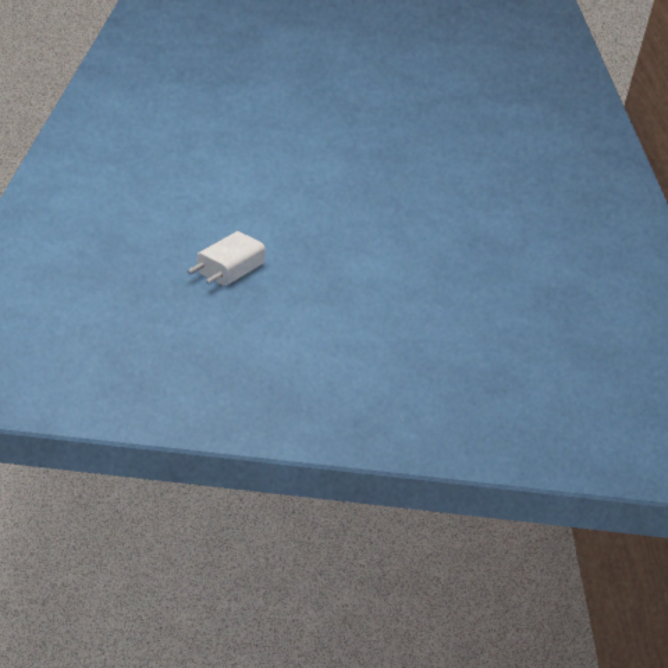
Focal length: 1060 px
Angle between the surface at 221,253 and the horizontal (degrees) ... 1 degree
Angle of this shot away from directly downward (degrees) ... 54 degrees
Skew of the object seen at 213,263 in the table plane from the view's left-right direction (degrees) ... 54 degrees
